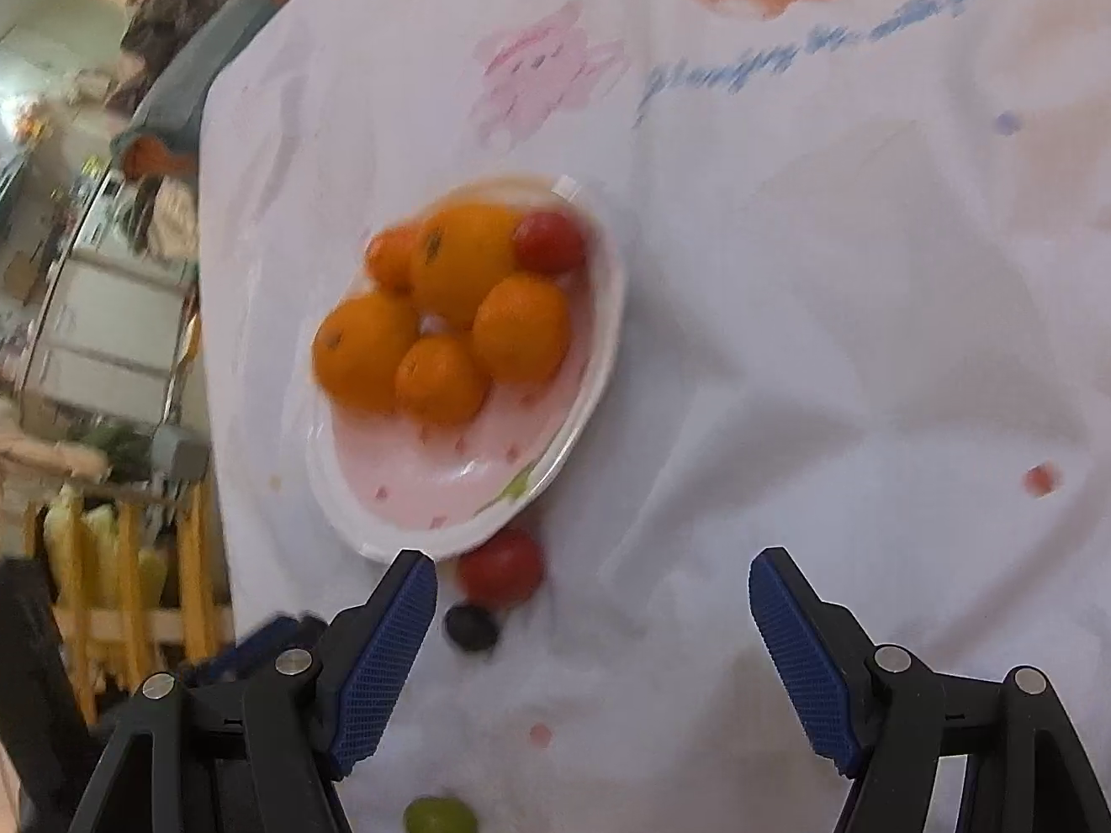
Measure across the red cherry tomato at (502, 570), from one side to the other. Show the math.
Physical span ≈ 2.7 cm
Edge pixels: (484, 543), (522, 601)
Span in pixels = √((522 - 484)² + (601 - 543)²) = 69 px
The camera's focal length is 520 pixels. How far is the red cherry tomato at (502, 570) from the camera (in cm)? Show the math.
Distance from the camera = focal length · physical span / span in pixels = 520 · 2.7 / 69 = 20.3 cm
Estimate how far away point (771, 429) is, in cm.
16.6
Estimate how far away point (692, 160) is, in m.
0.197
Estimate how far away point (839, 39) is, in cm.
17.7
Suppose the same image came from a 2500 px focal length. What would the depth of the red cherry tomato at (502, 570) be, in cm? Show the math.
Distance from the camera = focal length · physical span / span in pixels = 2500 · 2.7 / 69 = 97.8 cm
